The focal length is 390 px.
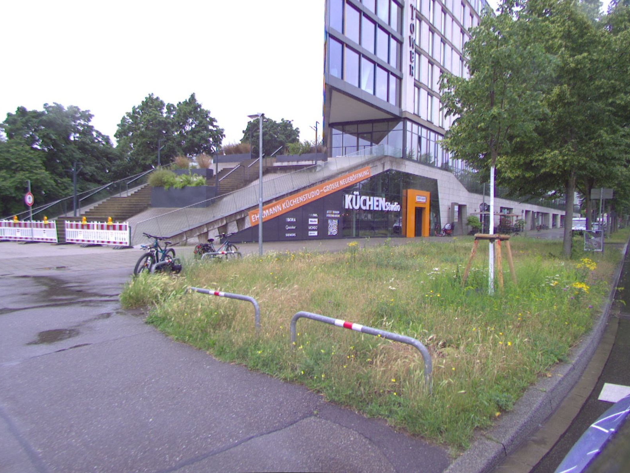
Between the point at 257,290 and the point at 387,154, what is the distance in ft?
86.1

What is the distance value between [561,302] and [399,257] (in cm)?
701

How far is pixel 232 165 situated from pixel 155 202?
38.3 ft

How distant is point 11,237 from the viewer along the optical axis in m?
19.1

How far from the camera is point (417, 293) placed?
21.7ft

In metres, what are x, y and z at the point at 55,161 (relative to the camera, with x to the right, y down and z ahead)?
(-27.36, -7.67, 39.50)

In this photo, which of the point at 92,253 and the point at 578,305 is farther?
the point at 92,253

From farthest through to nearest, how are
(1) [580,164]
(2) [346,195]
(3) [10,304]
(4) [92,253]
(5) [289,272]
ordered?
(2) [346,195], (1) [580,164], (4) [92,253], (5) [289,272], (3) [10,304]

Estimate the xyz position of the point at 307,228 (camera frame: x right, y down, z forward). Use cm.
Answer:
(-51, -47, 2455)

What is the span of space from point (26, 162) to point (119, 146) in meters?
11.8

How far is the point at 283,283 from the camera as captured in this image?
6.73 meters

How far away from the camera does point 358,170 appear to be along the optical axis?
28.3 meters

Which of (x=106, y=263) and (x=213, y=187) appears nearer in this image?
(x=106, y=263)

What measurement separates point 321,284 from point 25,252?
496 inches

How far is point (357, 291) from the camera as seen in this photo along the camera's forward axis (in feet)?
22.1

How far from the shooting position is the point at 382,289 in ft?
21.9

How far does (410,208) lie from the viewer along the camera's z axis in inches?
1340

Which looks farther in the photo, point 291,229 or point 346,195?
point 346,195

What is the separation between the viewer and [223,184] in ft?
83.9

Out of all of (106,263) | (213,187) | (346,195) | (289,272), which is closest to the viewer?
(289,272)

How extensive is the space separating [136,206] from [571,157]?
2118cm

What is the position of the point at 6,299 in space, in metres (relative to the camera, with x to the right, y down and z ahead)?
(-5.11, 1.01, 6.16)

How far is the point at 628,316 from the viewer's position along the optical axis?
277 inches
